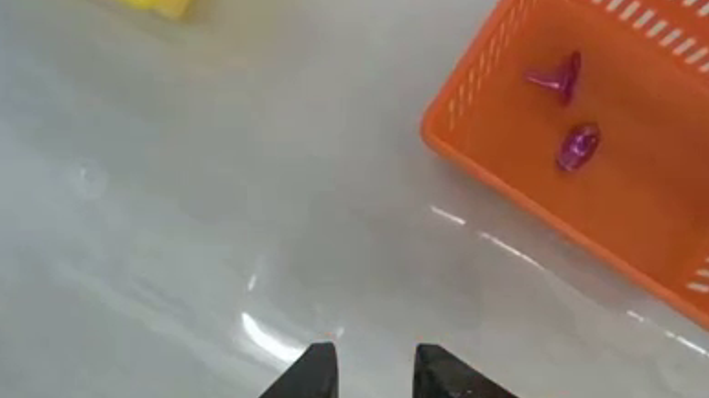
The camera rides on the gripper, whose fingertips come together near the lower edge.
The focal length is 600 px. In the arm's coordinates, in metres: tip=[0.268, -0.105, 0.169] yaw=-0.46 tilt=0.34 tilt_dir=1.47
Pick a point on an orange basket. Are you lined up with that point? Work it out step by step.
Orange basket: at (665, 171)
Spot straight below the gripper: (397, 302)
Offset right in the picture ≈ 0.121 m
Offset up in the picture ≈ 0.061 m
Picture right, in the arm's axes = (cos(yaw), sin(yaw)) = (cos(-0.46), sin(-0.46)) = (0.896, -0.444)
Picture up, in the arm's axes = (-sin(yaw), cos(yaw)) = (0.444, 0.896)
Move = offset right × picture right + offset up × picture up = 0.121 × (0.896, -0.444) + 0.061 × (0.444, 0.896) = (0.136, 0.001) m
New position = tip + move = (0.268, -0.105) + (0.136, 0.001) = (0.404, -0.104) m
Distance to move = √(0.136² + 0.001²) = 0.136 m
Lined up (within 0.02 m)? 0.136 ≥ 0.02, so no
